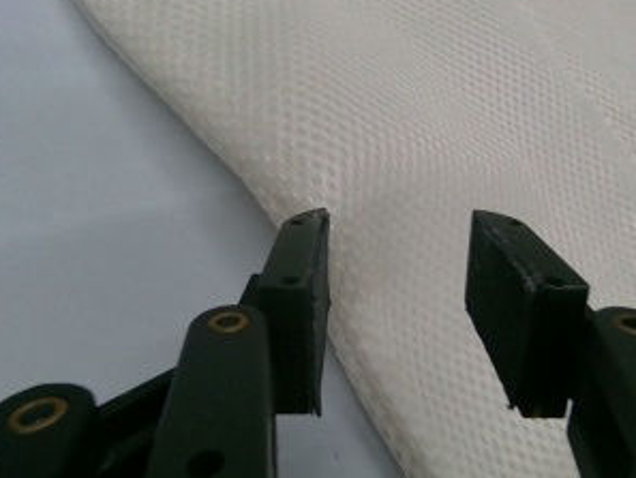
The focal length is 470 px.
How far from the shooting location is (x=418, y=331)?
0.142 meters

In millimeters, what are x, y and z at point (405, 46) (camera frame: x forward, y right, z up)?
(197, 38, 83)

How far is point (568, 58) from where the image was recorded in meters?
0.227

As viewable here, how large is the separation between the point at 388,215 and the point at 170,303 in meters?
0.074

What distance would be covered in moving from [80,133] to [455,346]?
134mm

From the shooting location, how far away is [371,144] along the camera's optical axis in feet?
0.532

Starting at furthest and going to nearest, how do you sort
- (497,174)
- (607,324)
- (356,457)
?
(497,174) → (356,457) → (607,324)

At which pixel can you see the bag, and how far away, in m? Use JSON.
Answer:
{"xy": [562, 146], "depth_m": 0.201}

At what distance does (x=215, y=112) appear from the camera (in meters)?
0.153

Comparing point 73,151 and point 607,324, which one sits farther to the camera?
point 73,151

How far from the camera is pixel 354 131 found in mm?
162

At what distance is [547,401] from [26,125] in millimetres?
159

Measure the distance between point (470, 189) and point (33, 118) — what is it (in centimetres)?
14.8

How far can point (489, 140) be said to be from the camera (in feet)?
0.625

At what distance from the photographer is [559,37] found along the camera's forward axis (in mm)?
232

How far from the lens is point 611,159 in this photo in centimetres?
20.7

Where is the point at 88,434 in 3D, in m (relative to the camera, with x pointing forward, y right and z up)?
(0.061, -0.029, -0.025)

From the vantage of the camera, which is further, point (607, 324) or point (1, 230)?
point (1, 230)
